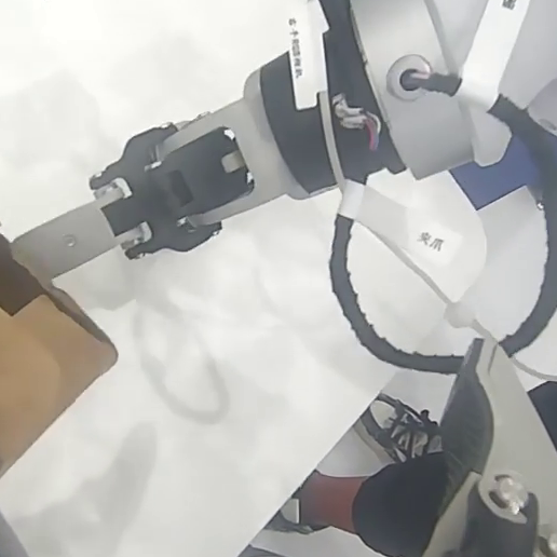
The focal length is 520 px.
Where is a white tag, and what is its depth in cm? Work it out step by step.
Pixel: (304, 25)
Opposite edges: (305, 3), (310, 107)
Apparent size = √((310 − 305)² + (107 − 3)²) = 104 px
Physical size ≈ 3.1 cm
Depth = focal length × physical size / apparent size = 520 × 3.1 / 104 = 15.5 cm
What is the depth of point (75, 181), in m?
0.299
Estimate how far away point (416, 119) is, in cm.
16.5
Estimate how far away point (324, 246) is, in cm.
36.3
